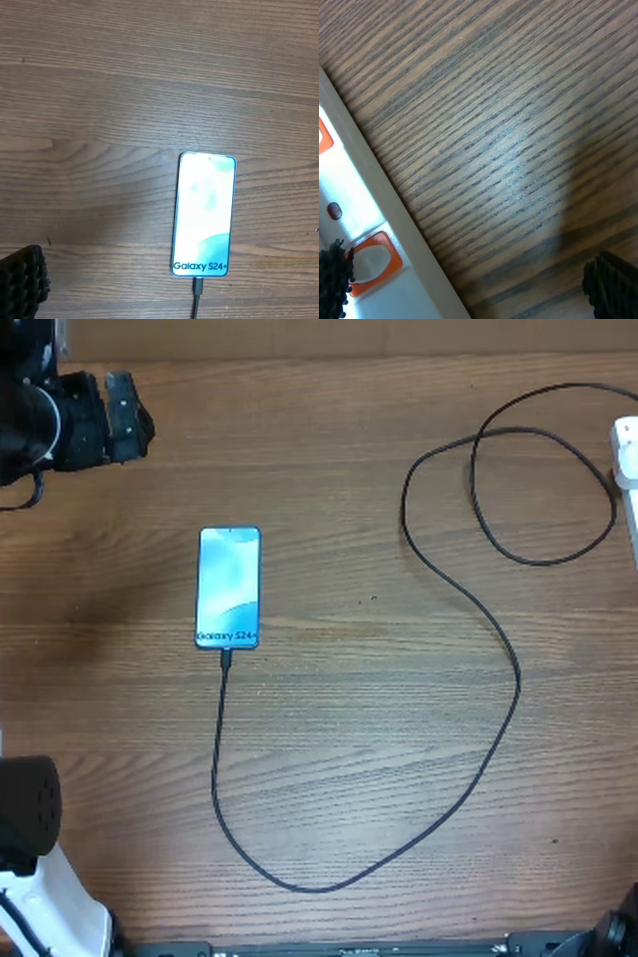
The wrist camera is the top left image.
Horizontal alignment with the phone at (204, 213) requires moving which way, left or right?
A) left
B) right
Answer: B) right
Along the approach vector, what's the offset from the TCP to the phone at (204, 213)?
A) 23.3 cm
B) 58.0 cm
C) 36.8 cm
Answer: A) 23.3 cm
